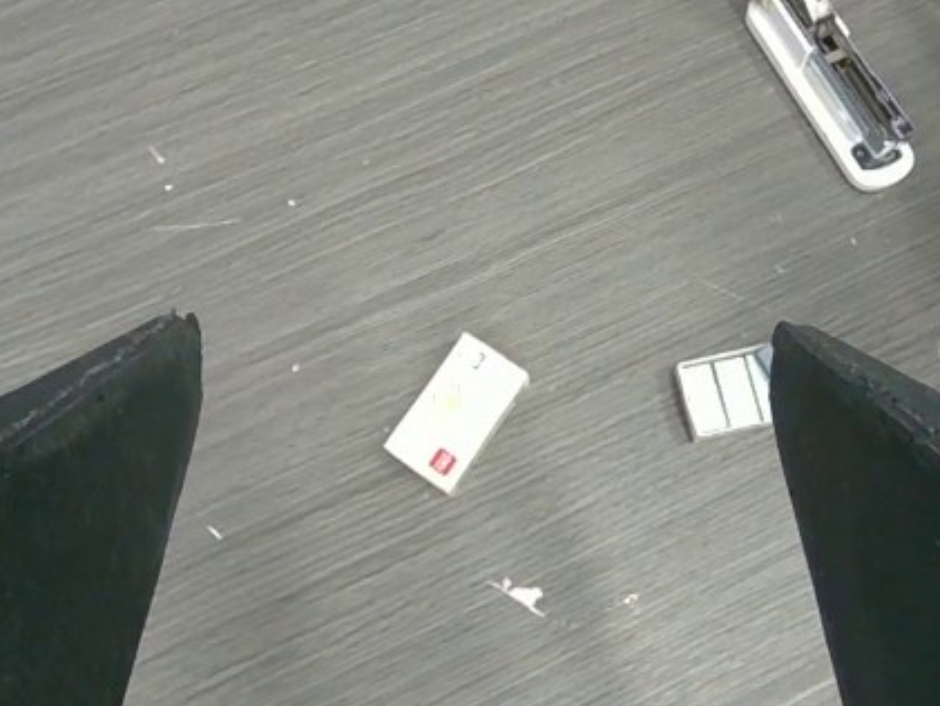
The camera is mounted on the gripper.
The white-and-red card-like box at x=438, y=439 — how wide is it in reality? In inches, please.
about 1.2in
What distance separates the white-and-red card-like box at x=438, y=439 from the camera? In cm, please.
about 36.5cm
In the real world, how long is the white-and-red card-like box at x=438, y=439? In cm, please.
about 5.5cm
